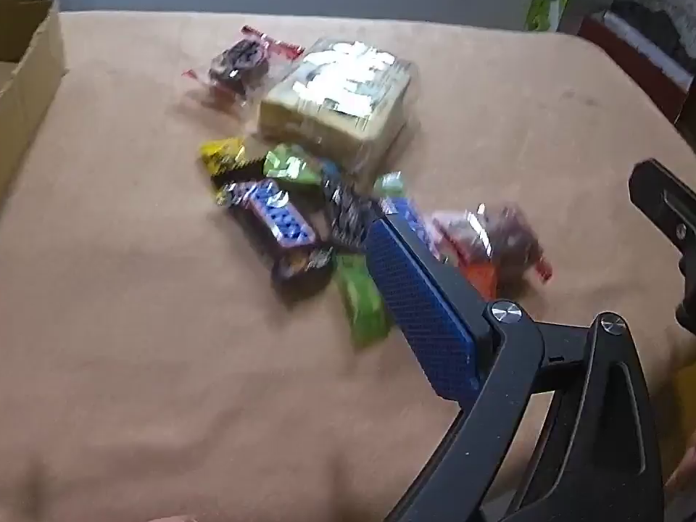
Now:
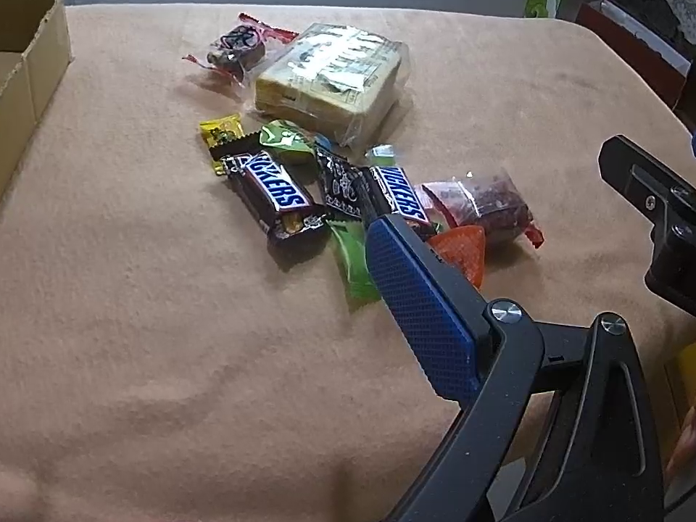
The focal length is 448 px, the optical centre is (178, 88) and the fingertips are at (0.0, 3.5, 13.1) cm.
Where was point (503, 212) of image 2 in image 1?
[514, 248]
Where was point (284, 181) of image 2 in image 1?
[290, 214]
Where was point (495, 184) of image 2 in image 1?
[506, 217]
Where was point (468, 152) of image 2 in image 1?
[475, 177]
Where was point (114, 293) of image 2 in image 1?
[108, 328]
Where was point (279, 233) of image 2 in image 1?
[283, 270]
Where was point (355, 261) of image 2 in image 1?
[362, 297]
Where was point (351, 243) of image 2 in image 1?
[358, 279]
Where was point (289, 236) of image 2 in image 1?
[294, 274]
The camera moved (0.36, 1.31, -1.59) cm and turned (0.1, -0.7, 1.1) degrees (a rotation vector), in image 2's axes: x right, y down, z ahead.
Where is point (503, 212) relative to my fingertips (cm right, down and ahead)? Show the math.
Same point in image 1: (514, 248)
Lens distortion: too large to triangulate
Depth: about 18.6 cm
Right of the camera: about 17.4 cm
Down from the camera: about 6.7 cm
From the fingertips = (right, down, depth) - fingertips = (17.4, 6.7, 18.6) - (0.0, 3.5, 13.1) = (17.4, 3.2, 5.5) cm
Between the fingers? no
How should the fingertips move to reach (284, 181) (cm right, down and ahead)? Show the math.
Same point in image 1: (290, 214)
Lens distortion: too large to triangulate
Depth: about 23.7 cm
Right of the camera: about 5.8 cm
Down from the camera: about 5.1 cm
From the fingertips = (right, down, depth) - fingertips = (5.8, 5.1, 23.7) - (0.0, 3.5, 13.1) = (5.8, 1.6, 10.6) cm
Between the fingers? no
